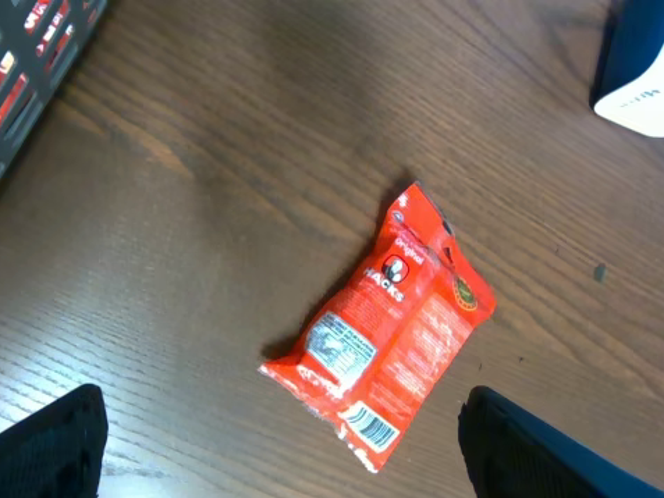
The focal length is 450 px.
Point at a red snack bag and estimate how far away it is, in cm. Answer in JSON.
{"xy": [368, 360], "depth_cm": 28.9}
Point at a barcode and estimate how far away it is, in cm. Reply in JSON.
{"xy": [370, 426], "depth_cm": 29.7}
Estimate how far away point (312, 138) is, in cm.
32.0
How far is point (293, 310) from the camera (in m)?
0.31
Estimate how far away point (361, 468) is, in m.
0.33
